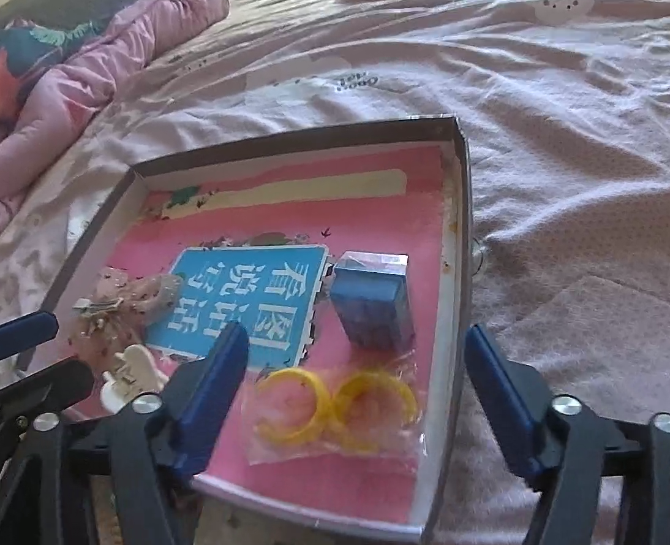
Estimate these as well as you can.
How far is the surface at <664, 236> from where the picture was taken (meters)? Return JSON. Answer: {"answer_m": 0.144}
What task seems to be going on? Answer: Handling small items in a box
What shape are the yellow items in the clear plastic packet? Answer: Round, like rings
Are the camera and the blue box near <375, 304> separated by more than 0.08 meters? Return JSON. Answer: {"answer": true}
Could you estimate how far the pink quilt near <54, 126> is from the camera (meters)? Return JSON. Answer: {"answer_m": 0.594}
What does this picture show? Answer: A shallow open box with a pink inside sits on a patterned bed sheet, holding several small items, with dark gripper fingers in the foreground.
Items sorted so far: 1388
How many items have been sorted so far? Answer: So far, 1388 items have been sorted.
